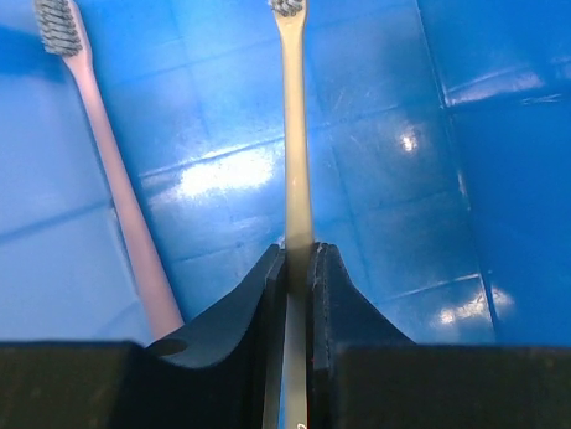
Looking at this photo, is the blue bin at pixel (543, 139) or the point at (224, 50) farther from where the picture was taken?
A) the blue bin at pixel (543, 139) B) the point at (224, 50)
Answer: B
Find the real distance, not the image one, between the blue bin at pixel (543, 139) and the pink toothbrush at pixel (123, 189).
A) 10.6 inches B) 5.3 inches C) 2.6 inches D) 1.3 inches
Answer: B
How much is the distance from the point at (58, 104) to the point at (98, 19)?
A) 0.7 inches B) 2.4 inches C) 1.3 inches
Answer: C
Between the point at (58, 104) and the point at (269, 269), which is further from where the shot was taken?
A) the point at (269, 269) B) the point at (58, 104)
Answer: B
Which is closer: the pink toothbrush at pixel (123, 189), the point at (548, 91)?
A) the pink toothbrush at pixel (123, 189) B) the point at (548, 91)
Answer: B
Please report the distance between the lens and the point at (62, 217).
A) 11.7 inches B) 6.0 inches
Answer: B
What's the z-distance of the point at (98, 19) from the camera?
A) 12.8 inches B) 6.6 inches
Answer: B
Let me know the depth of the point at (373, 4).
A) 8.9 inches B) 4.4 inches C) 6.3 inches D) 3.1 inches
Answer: C
